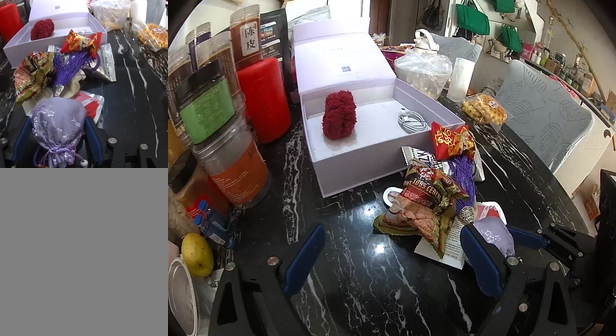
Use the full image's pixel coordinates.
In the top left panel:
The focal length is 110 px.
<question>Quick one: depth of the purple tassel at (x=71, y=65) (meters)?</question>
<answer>0.161 m</answer>
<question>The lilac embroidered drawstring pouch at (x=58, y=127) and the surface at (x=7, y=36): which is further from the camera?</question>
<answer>The surface at (x=7, y=36)</answer>
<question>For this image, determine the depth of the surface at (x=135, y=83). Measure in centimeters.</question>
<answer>18.9 cm</answer>
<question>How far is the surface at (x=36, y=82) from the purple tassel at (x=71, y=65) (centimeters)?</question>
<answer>5.4 cm</answer>
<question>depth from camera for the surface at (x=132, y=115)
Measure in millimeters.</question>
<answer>148 mm</answer>
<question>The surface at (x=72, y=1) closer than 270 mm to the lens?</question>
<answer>No</answer>
